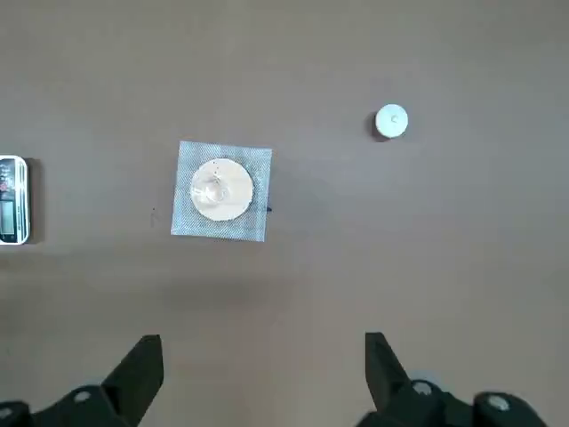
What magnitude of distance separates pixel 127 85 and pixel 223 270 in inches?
14.08

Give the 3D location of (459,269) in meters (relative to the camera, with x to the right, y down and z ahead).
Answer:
(0.303, 0.094, 0.598)

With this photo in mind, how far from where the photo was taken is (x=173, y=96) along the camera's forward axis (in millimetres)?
586

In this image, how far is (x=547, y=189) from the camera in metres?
0.59

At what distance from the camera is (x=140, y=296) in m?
0.60

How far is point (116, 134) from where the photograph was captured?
0.59 meters

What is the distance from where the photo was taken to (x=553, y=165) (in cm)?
59.0

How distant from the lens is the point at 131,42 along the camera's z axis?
0.58 meters

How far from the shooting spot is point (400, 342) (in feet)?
1.98

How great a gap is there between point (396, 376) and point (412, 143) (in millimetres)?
544

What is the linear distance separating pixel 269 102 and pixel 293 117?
0.05 metres

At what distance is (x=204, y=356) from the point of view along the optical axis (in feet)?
1.98

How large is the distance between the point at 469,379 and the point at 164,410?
0.55 meters

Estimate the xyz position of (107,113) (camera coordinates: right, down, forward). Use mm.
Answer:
(-306, -174, 587)

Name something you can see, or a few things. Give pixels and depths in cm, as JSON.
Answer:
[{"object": "stand", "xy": [220, 190], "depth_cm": 45.2}, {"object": "little white cap", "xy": [391, 121], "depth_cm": 55.5}]
